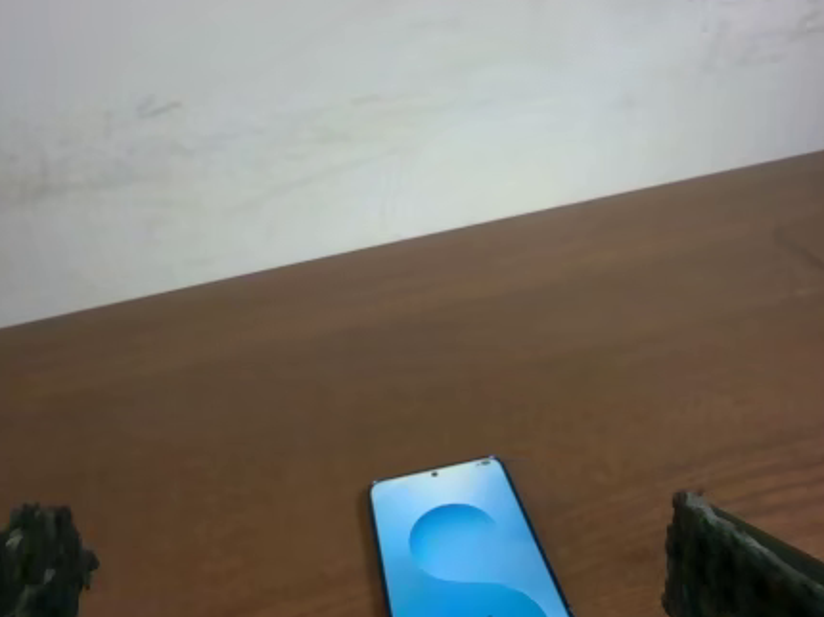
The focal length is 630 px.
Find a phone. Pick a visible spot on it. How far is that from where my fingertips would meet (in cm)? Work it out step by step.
Where the fingertips would meet: at (372, 537), depth ≈ 9.5 cm
Phone: at (478, 606), depth ≈ 26.6 cm
Ahead = object depth − fingertip depth = 26.6 − 9.5 = 17.1 cm
Right of the fingertips ≈ 4.4 cm
Down from the fingertips ≈ 9.0 cm
Total distance = √(ahead² + right² + down²) = √(17.1² + 4.4² + 9.0²) = 19.8 cm
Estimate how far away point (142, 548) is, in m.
0.330
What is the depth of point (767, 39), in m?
0.623
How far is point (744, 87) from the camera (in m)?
0.642
